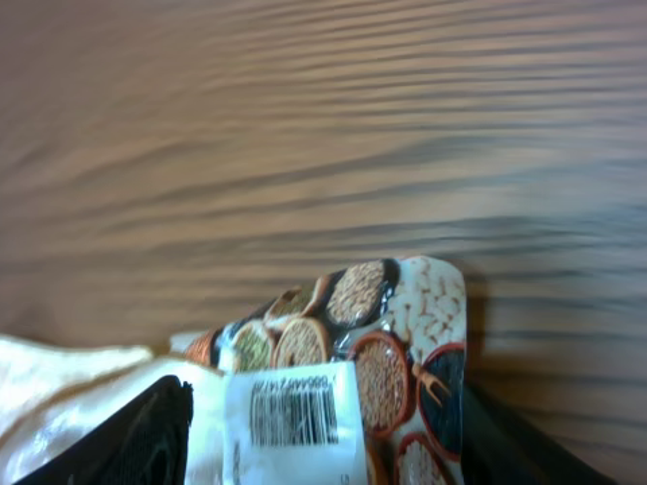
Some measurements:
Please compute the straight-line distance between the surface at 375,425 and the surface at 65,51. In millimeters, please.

224mm

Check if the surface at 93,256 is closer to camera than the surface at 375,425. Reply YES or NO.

NO

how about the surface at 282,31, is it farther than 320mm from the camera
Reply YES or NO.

NO

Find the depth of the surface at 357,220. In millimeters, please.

139mm

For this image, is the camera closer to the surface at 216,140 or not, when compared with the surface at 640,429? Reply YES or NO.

NO

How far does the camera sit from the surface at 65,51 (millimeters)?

212mm

